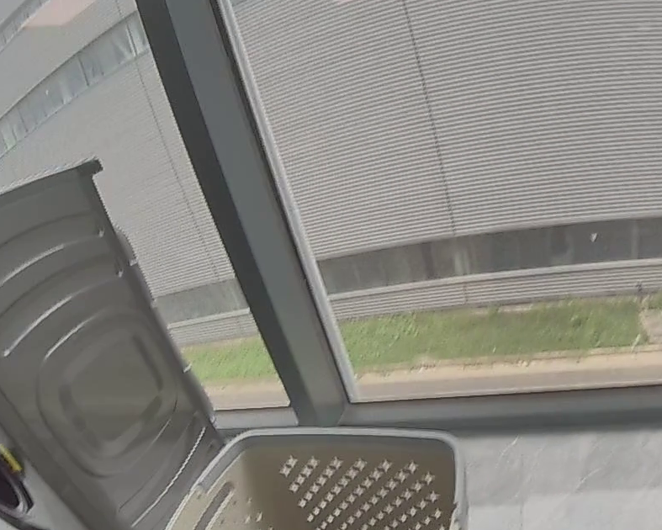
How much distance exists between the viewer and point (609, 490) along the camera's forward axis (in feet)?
2.224

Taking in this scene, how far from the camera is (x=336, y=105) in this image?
0.896m

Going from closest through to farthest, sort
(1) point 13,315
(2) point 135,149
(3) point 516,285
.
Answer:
(1) point 13,315 < (3) point 516,285 < (2) point 135,149

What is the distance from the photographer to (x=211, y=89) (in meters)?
0.861

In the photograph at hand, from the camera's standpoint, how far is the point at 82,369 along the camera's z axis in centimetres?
68.0

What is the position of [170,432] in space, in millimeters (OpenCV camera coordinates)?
(-331, 320, 815)

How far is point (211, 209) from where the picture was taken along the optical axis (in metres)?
0.889

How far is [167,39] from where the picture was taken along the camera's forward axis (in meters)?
0.791

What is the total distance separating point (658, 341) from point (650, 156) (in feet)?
1.353

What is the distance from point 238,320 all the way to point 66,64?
813 millimetres

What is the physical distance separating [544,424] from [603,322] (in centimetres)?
27.6

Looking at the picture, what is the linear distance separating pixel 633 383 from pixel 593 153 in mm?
546

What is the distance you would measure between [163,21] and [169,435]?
30.87 inches

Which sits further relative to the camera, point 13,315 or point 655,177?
point 655,177

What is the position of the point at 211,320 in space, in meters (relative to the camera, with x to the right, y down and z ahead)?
(-0.330, 0.145, 1.199)

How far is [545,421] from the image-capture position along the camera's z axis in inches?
35.33

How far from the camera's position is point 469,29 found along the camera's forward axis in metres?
0.761

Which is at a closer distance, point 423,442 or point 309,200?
point 423,442

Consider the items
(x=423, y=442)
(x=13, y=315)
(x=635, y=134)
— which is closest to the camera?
(x=423, y=442)

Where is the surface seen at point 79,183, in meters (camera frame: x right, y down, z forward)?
(-0.448, -0.164, 0.760)

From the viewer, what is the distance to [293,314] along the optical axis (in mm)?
991

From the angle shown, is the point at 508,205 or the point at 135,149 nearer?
the point at 508,205

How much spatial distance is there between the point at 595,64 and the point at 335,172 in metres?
0.544
